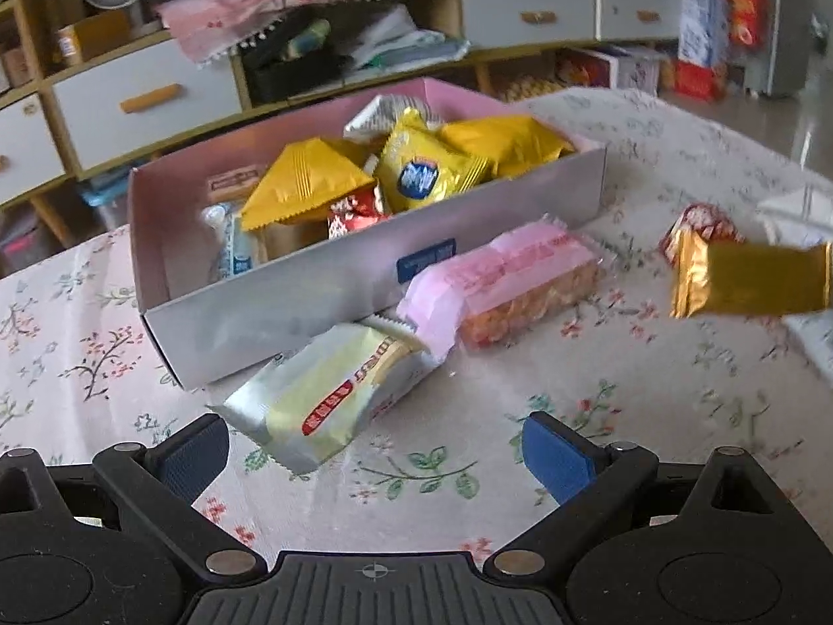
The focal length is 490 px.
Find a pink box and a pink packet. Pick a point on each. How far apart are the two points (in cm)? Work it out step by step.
Pink box: at (209, 331), depth ~ 19.1 cm
Pink packet: at (480, 295), depth ~ 19.1 cm
Difference across the image ~ 10.9 cm
Depth difference = 19.1 - 19.1 = 0.0 cm
Distance = sqrt(difference across the image**2 + depth difference**2) = sqrt(10.9**2 + 0.0**2) = 10.9 cm
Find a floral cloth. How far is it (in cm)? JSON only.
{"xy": [44, 361], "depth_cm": 23.5}
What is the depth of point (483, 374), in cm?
19.3
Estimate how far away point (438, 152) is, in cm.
24.2
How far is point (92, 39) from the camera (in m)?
0.72
